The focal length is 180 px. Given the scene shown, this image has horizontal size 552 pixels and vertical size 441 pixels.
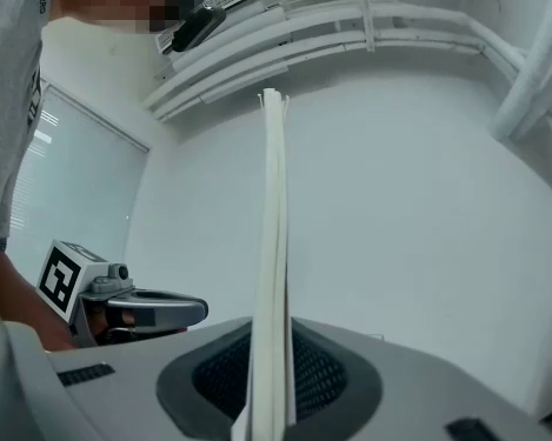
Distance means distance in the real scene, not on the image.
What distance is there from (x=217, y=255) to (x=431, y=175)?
48.79 inches

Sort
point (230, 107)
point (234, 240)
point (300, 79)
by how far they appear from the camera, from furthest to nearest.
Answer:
point (230, 107), point (300, 79), point (234, 240)

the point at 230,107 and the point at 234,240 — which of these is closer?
the point at 234,240

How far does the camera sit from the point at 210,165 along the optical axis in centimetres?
128.8

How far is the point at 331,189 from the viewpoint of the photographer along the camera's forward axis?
0.886 m

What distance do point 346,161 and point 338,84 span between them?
0.667 m

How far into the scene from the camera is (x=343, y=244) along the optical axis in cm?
79.4

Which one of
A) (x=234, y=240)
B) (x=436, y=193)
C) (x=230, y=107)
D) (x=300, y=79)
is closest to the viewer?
(x=436, y=193)

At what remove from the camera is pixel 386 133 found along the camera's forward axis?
840 millimetres

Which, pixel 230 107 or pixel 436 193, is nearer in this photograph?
pixel 436 193

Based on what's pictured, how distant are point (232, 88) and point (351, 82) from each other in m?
0.875

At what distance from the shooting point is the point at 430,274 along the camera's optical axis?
1.990 feet

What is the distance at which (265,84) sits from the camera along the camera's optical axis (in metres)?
1.343

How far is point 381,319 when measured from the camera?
25.02 inches

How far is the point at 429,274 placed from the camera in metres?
0.609

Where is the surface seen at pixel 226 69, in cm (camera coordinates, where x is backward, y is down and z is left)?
(-102.9, -107.0, 34.1)

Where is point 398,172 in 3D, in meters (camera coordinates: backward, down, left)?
(-0.771, -0.244, -0.603)

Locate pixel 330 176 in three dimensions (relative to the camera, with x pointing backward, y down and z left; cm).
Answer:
(-90.6, -23.0, -28.4)

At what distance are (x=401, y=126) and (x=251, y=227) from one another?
1.028 metres

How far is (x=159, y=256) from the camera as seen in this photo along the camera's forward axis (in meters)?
1.228

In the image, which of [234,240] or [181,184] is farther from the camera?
[181,184]

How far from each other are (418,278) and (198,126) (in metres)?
1.993

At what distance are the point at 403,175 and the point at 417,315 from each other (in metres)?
0.648
